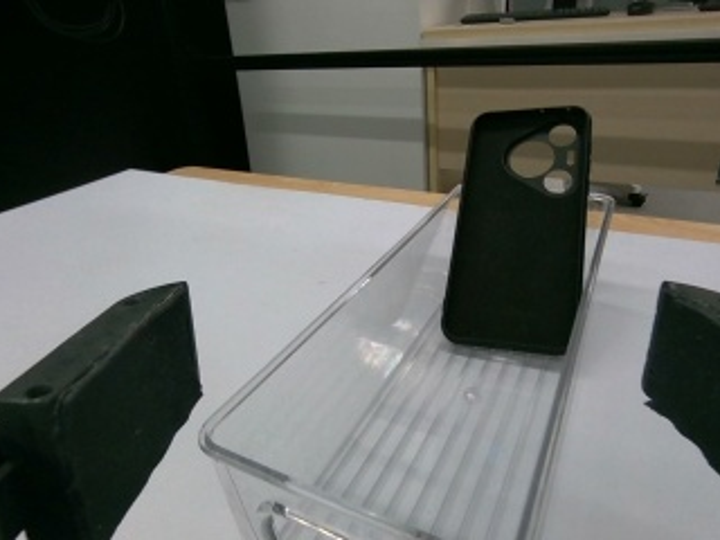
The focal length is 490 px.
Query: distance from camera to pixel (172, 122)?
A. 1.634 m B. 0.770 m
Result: A
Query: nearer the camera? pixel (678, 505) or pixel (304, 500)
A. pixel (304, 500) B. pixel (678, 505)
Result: A
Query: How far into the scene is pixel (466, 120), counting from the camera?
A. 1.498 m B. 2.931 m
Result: A
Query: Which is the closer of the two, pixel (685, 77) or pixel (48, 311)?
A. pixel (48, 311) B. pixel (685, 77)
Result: A
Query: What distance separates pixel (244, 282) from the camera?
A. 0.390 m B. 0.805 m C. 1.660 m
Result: A
